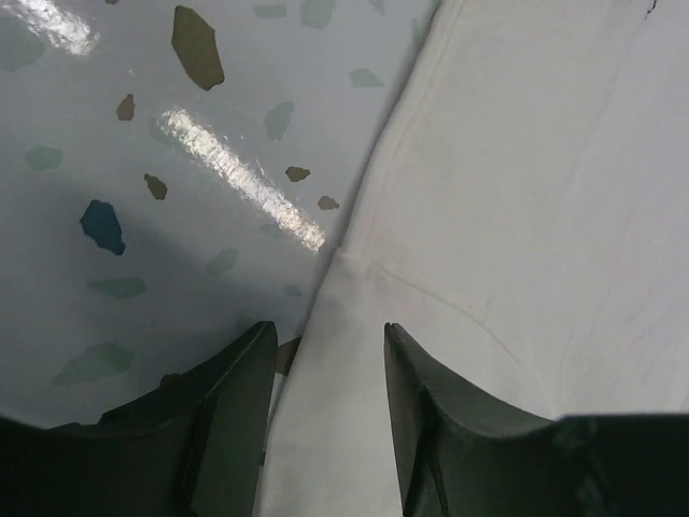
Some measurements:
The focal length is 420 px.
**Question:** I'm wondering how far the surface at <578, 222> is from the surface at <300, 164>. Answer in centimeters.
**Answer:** 19.0

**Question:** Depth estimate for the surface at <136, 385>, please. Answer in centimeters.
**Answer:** 13.0

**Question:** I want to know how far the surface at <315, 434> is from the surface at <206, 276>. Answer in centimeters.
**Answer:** 8.7

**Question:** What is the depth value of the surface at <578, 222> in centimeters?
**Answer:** 25.2

